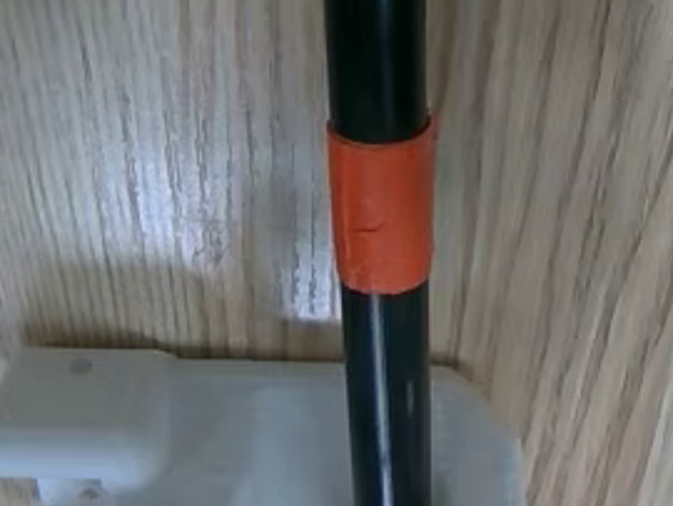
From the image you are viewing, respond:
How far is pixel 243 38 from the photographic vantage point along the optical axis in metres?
0.13

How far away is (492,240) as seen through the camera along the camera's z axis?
0.509ft

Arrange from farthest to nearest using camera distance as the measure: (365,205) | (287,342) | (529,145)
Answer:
(287,342) > (529,145) > (365,205)

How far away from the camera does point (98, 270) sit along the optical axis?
0.16 m

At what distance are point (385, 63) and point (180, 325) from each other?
0.08 metres

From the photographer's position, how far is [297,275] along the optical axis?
16.1cm

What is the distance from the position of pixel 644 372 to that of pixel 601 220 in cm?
3.6

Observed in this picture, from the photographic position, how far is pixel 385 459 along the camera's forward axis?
14.0 cm

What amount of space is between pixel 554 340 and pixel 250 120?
2.59 inches

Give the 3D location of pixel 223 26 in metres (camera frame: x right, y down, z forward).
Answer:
(-0.015, -0.031, 0.133)

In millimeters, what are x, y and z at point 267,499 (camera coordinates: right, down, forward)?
(-10, 39, 162)

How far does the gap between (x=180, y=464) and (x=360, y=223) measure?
0.202 feet

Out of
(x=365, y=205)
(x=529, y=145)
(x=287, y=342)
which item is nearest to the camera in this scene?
(x=365, y=205)

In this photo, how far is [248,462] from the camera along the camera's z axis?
16.2 cm

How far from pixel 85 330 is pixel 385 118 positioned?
82 millimetres

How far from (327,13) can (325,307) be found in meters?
0.07

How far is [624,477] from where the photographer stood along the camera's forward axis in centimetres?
19.0

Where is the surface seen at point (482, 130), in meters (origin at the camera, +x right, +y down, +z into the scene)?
(0.022, -0.018, 0.142)

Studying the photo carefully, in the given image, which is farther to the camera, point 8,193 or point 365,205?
point 8,193

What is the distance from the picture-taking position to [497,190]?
0.489 ft

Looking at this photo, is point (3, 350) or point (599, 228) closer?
point (599, 228)

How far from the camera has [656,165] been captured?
144mm
